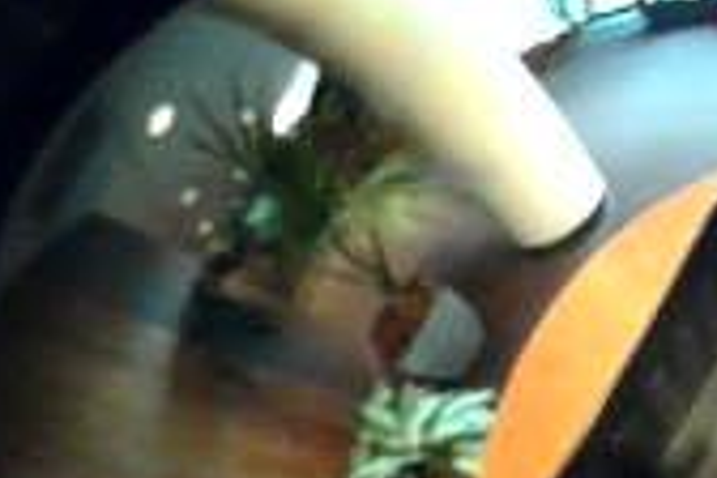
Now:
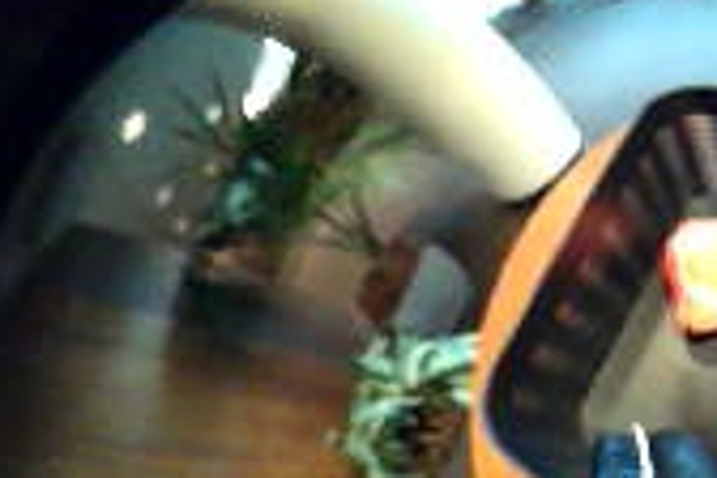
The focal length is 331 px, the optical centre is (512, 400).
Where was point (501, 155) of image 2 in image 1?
[523, 200]
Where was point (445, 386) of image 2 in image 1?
[449, 452]
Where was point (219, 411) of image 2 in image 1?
[216, 445]
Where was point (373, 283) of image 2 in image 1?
[386, 319]
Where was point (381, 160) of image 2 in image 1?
[402, 199]
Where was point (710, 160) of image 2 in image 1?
out of view
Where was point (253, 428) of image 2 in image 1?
[249, 467]
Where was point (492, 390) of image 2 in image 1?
out of view
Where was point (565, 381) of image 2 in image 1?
out of view
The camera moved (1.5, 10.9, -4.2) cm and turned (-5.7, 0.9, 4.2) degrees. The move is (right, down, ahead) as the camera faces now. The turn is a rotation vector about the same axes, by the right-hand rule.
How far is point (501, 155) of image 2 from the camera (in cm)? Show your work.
Same point in image 1: (523, 200)
Lens distortion: too large to triangulate
Depth by eye ≈ 142.3 cm
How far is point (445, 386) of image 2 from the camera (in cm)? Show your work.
Same point in image 1: (449, 452)
Lens distortion: small
With the camera's turn undone = (449, 452) rotated by (5.7, -0.9, -4.2) degrees = (447, 423)
Parallax in y = 423 − 386 = 37 px
Pixels from centre = 423 − 400 = 23 px
Depth = (focal length × move down − pixels from centre × move ahead) ÷ parallax = (331 × 10.9 − 23 × (-4.2)) ÷ 37 = (3607.9 − (-96.6)) ÷ 37 = 3704.5 ÷ 37 = 100.1 cm
